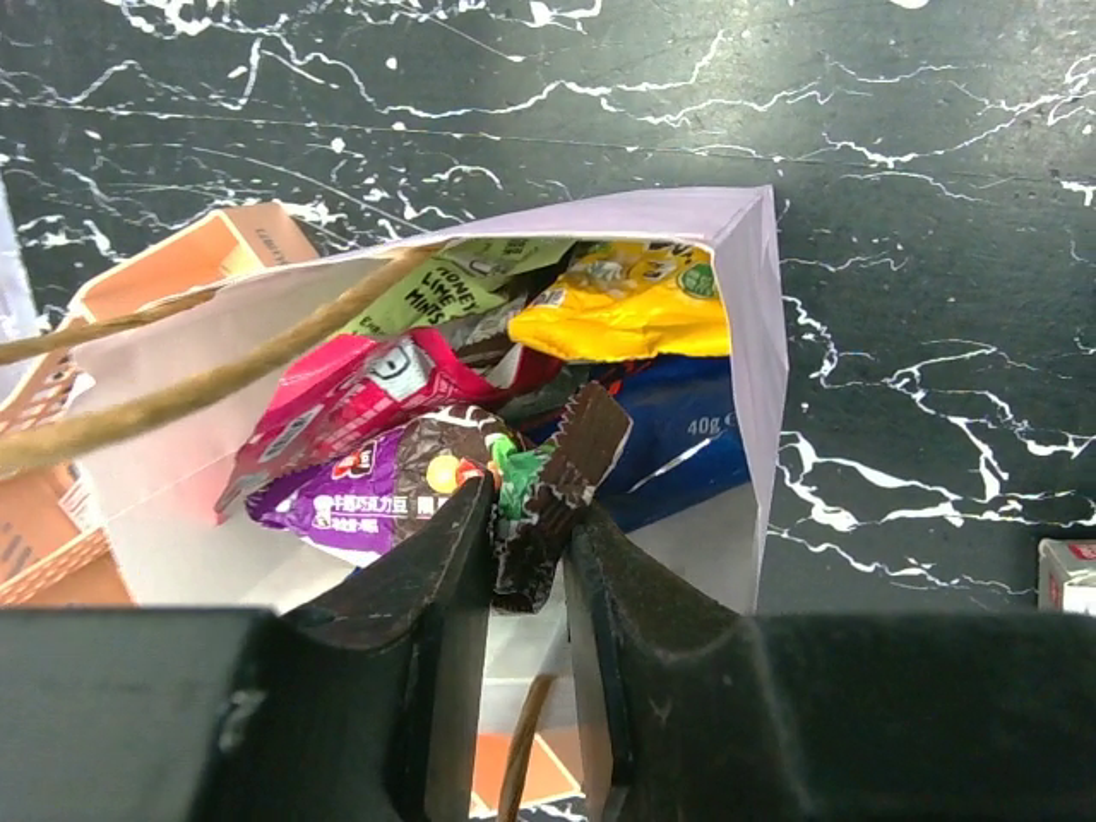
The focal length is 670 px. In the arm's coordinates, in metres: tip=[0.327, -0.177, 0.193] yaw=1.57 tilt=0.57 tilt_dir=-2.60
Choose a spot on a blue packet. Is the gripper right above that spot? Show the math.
Blue packet: at (682, 458)
Spot straight below the gripper: (659, 316)
Gap right in the image: about 0.029 m
Gap up in the image: about 0.001 m
Image right, in the arm's axes = (cos(yaw), sin(yaw)) = (cos(1.57), sin(1.57)) = (0.001, 1.000)
Image up, in the arm's axes = (-sin(yaw), cos(yaw)) = (-1.000, 0.001)
Move = gap right * image right + gap up * image up = 0.029 * (0.001, 1.000) + 0.001 * (-1.000, 0.001) = (-0.001, 0.029) m
Target = tip + move = (0.327, -0.177) + (-0.001, 0.029) = (0.326, -0.148) m
Length of the move = sqrt((-0.001)^2 + 0.029^2) = 0.029 m
Lined up (within 0.02 m)? 0.029 >= 0.02, so no
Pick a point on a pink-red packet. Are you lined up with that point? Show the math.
Pink-red packet: at (360, 386)
Spot straight below the gripper: (659, 316)
Gap right in the image: about -0.049 m
Gap up in the image: about 0.018 m (as if seen from straight overhead; perspective puts the point's pixel below the landing spot)
Image right, in the arm's axes = (cos(yaw), sin(yaw)) = (cos(1.57), sin(1.57)) = (0.001, 1.000)
Image up, in the arm's axes = (-sin(yaw), cos(yaw)) = (-1.000, 0.001)
Move = gap right * image right + gap up * image up = -0.049 * (0.001, 1.000) + 0.018 * (-1.000, 0.001) = (-0.018, -0.049) m
Target = tip + move = (0.327, -0.177) + (-0.018, -0.049) = (0.309, -0.226) m
Length of the move = sqrt((-0.018)^2 + (-0.049)^2) = 0.052 m
Lined up (within 0.02 m)? 0.052 >= 0.02, so no
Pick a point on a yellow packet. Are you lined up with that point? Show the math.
Yellow packet: at (634, 298)
Spot straight below the gripper: (659, 316)
Gap right in the image: about 0.013 m (as if seen from straight overhead; perspective puts the point's pixel left of the landing spot)
Gap up in the image: about 0.038 m
Image right, in the arm's axes = (cos(yaw), sin(yaw)) = (cos(1.57), sin(1.57)) = (0.001, 1.000)
Image up, in the arm's axes = (-sin(yaw), cos(yaw)) = (-1.000, 0.001)
Move = gap right * image right + gap up * image up = 0.013 * (0.001, 1.000) + 0.038 * (-1.000, 0.001) = (-0.038, 0.013) m
Target = tip + move = (0.327, -0.177) + (-0.038, 0.013) = (0.289, -0.164) m
Length of the move = sqrt((-0.038)^2 + 0.013^2) = 0.040 m
Lined up (within 0.02 m)? 0.040 >= 0.02, so no
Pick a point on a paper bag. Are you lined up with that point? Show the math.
Paper bag: at (158, 483)
Spot straight below the gripper: (659, 316)
Gap right in the image: about -0.099 m
Gap up in the image: about -0.008 m
Image right, in the arm's axes = (cos(yaw), sin(yaw)) = (cos(1.57), sin(1.57)) = (0.001, 1.000)
Image up, in the arm's axes = (-sin(yaw), cos(yaw)) = (-1.000, 0.001)
Move = gap right * image right + gap up * image up = -0.099 * (0.001, 1.000) + (-0.008) * (-1.000, 0.001) = (0.008, -0.099) m
Target = tip + move = (0.327, -0.177) + (0.008, -0.099) = (0.335, -0.276) m
Length of the move = sqrt(0.008^2 + (-0.099)^2) = 0.099 m
Lined up (within 0.02 m)? 0.099 >= 0.02, so no
